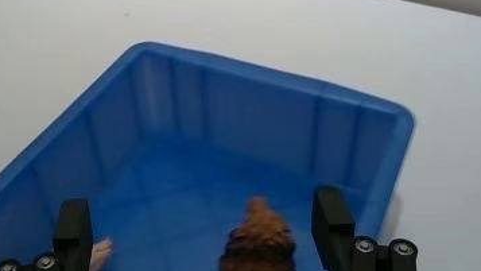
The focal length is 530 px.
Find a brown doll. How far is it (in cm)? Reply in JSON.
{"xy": [258, 254], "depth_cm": 22.6}
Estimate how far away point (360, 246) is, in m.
0.151
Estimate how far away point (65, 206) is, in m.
0.167
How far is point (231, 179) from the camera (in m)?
0.337
